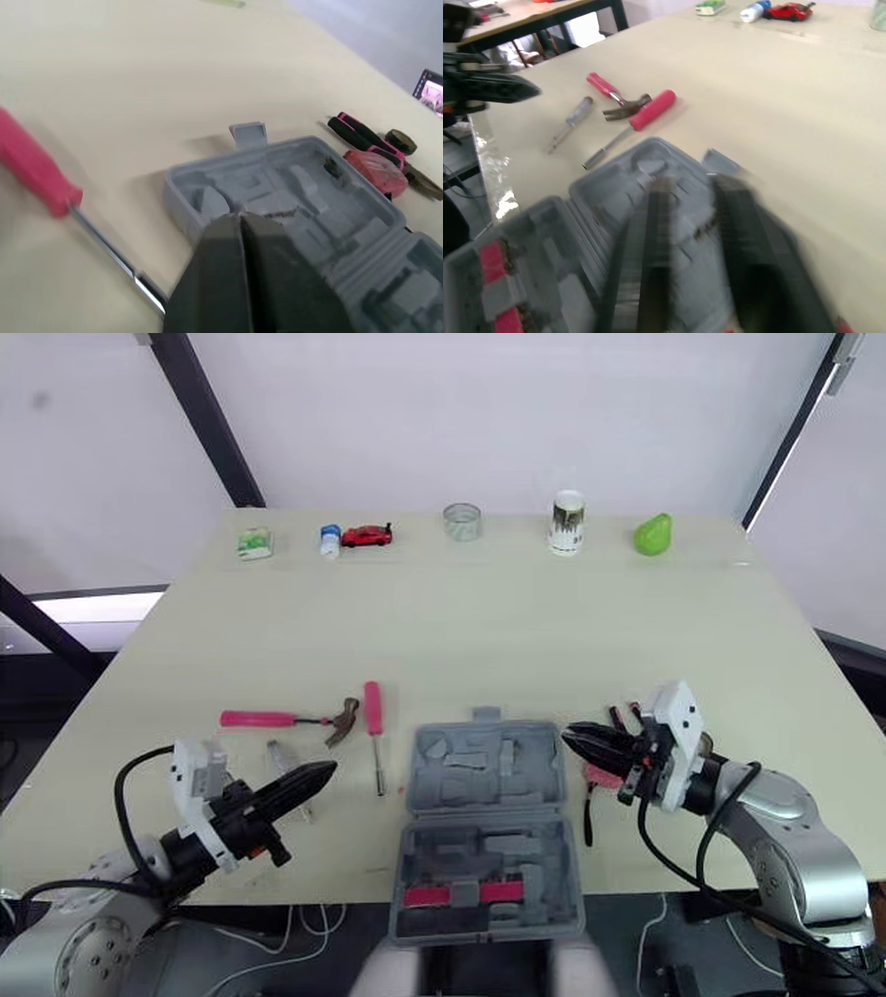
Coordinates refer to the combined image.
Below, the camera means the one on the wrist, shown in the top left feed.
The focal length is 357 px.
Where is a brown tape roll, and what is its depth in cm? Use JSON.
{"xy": [401, 139], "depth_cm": 43.6}
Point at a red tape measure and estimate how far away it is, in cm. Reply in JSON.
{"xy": [376, 172], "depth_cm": 35.4}
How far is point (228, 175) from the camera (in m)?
0.254
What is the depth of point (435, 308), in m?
0.243
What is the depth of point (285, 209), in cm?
25.6
